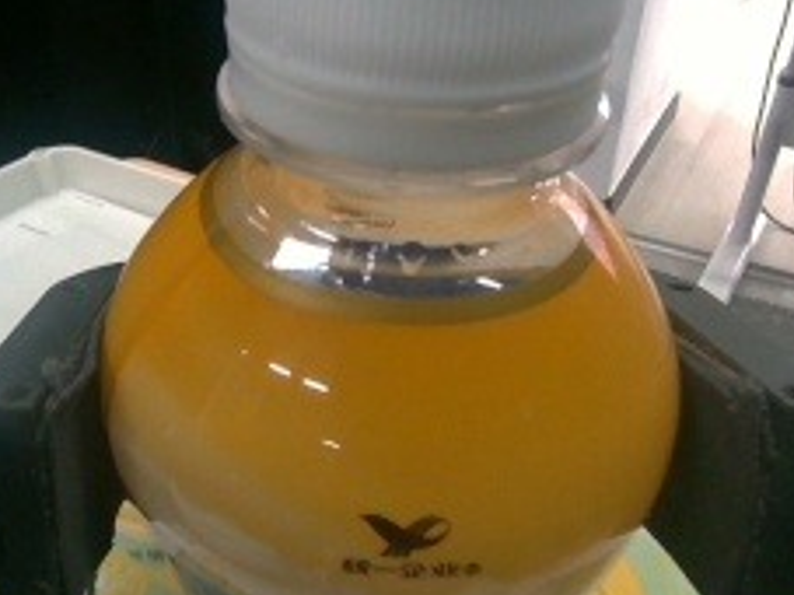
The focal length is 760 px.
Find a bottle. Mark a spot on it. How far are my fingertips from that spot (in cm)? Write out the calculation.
Where the fingertips would meet: pixel (362, 330), depth ~ 11.2 cm
Bottle: pixel (390, 351), depth ~ 6.6 cm
Ahead = object depth - fingertip depth = 6.6 - 11.2 = -4.6 cm
Right of the fingertips ~ -0.1 cm
Down from the fingertips ~ -0.2 cm
Total distance = sqrt(ahead**2 + right**2 + down**2) = sqrt((-4.6)**2 + (-0.1)**2 + (-0.2)**2) = 4.6 cm
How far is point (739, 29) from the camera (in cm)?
286.7
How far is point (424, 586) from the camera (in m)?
0.068
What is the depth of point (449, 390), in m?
0.066
